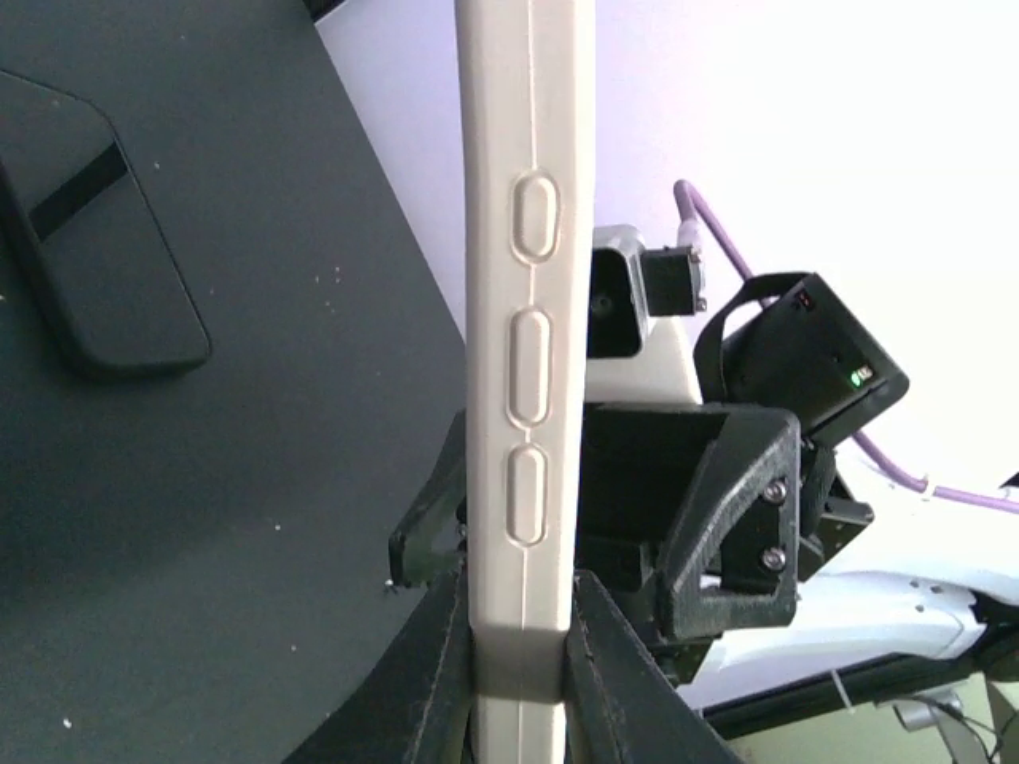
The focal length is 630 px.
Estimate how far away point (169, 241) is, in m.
0.343
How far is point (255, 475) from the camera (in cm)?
32.5
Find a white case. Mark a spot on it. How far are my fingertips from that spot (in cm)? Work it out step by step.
Where the fingertips would meet: at (514, 602), depth: about 9.6 cm
White case: at (526, 48), depth: about 5.5 cm
Ahead = object depth - fingertip depth = 5.5 - 9.6 = -4.1 cm
Right of the fingertips: about 0.1 cm
Down from the fingertips: about -6.3 cm
Distance = sqrt(ahead^2 + right^2 + down^2) = sqrt((-4.1)^2 + 0.1^2 + (-6.3)^2) = 7.5 cm
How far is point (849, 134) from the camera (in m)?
0.661
